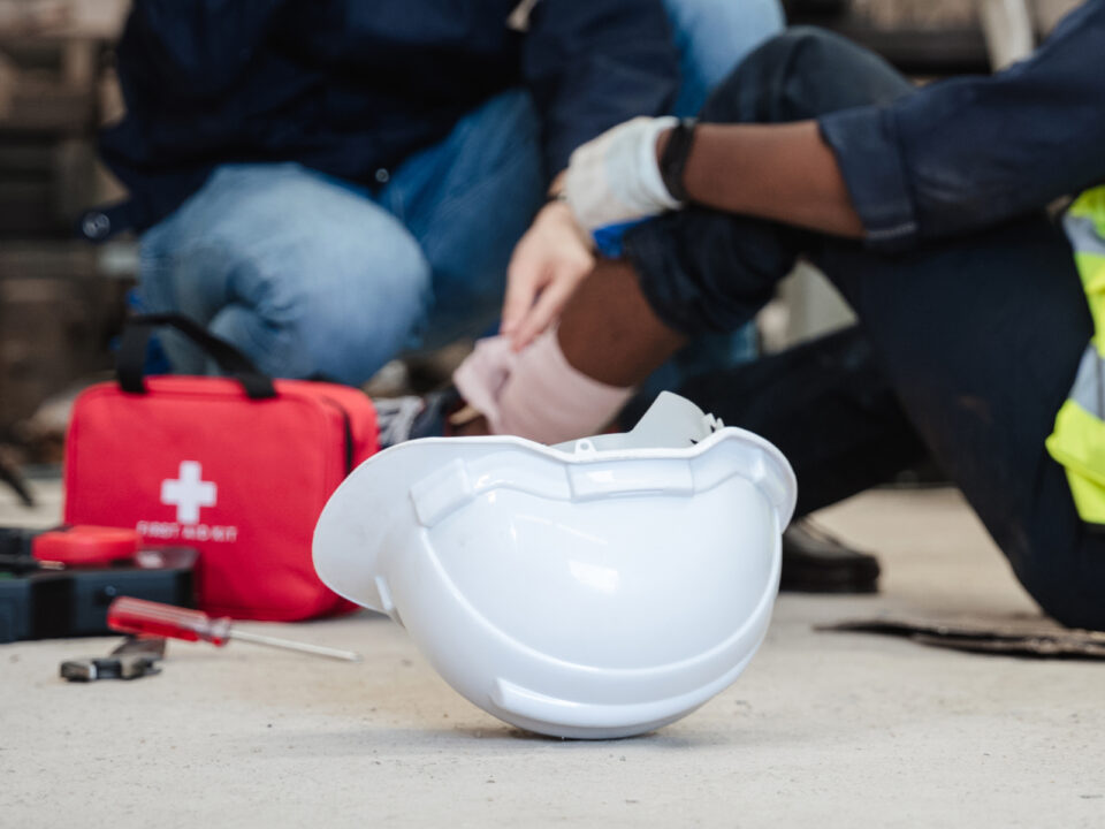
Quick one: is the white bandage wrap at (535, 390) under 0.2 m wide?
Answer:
yep
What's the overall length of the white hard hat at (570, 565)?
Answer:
around 0.26 m
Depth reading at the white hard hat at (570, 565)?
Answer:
around 1.03 m
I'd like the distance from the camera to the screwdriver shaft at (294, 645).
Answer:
around 1.30 m
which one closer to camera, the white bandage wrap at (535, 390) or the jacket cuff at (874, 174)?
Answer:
the jacket cuff
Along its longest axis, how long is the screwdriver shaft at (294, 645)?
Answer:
around 0.09 m
